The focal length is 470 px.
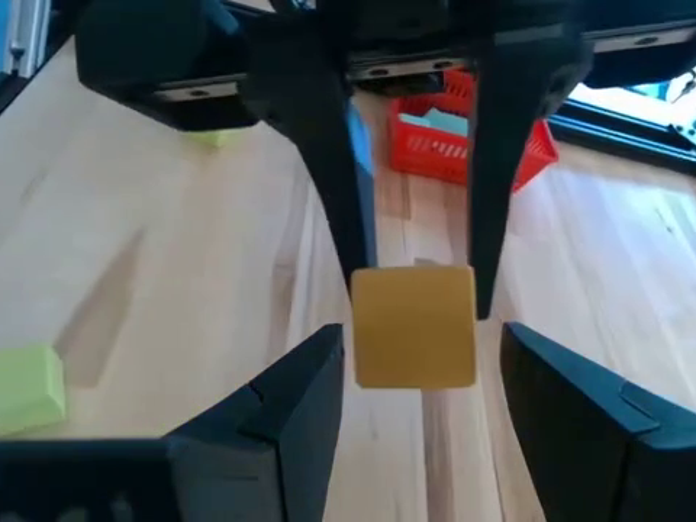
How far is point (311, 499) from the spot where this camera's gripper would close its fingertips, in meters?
0.044

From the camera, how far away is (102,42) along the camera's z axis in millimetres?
129

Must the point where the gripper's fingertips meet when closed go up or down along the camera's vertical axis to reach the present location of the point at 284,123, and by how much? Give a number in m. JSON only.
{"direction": "up", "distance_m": 0.056}

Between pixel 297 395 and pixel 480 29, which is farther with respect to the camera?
pixel 480 29

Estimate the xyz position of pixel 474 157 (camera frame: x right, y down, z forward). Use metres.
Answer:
(0.036, -0.029, 0.130)

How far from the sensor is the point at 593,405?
0.065m

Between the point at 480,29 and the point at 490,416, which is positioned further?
the point at 490,416

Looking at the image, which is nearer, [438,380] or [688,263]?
[438,380]

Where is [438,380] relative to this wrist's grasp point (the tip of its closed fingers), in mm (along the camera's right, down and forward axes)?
(4, 11, 10)

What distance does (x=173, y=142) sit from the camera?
38.6 centimetres

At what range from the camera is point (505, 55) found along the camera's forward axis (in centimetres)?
12.0

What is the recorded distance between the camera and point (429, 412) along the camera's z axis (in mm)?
288

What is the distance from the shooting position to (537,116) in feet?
0.405

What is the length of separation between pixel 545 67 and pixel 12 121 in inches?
15.23

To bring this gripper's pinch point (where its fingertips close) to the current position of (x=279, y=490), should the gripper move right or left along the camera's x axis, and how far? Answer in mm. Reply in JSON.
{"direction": "left", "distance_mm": 28}

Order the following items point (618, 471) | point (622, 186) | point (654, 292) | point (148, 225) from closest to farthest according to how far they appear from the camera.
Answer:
point (618, 471)
point (148, 225)
point (654, 292)
point (622, 186)

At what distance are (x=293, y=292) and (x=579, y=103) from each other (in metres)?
0.470

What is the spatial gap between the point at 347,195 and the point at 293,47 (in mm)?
42

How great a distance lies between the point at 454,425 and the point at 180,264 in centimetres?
20.3

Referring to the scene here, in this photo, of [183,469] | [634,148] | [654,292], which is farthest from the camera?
[634,148]

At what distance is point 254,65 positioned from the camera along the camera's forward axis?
128 mm

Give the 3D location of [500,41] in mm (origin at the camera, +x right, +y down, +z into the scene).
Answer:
(40, -58, 121)

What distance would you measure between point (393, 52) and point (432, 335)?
8.2 cm

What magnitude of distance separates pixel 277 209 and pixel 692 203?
0.485 metres

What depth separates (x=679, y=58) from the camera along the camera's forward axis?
0.138 m

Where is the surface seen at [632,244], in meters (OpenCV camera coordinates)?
(0.284, -0.017, 0.446)

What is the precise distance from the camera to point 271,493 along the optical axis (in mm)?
58
